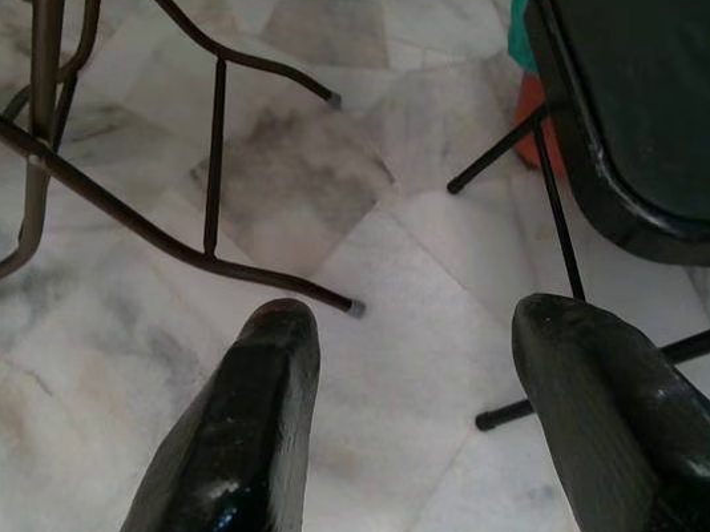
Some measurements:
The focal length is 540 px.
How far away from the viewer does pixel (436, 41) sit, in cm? About 113.7 cm from the camera.
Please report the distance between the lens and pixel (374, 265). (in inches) About 33.5 in.
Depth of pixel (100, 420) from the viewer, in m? Maybe 0.730 m.
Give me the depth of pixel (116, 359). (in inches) Estimated at 30.5 in.
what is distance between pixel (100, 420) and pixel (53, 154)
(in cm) Approximately 37.4 cm.
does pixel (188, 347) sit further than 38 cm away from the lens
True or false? true
